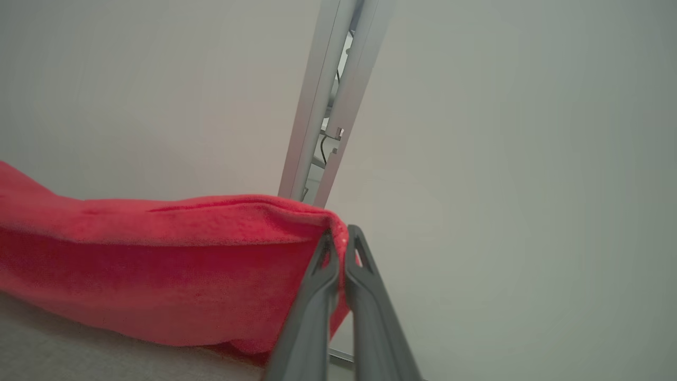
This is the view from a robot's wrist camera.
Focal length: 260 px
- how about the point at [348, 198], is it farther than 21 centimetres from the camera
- Yep
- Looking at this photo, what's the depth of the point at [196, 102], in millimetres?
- It's roughly 346 millimetres from the lens.
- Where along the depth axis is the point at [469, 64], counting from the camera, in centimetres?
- Its depth is about 29.9 centimetres.
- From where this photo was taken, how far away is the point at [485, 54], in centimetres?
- Roughly 29.2 centimetres from the viewpoint.
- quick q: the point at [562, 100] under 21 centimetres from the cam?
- Nope
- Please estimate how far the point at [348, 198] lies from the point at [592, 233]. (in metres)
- Around 0.329 metres.
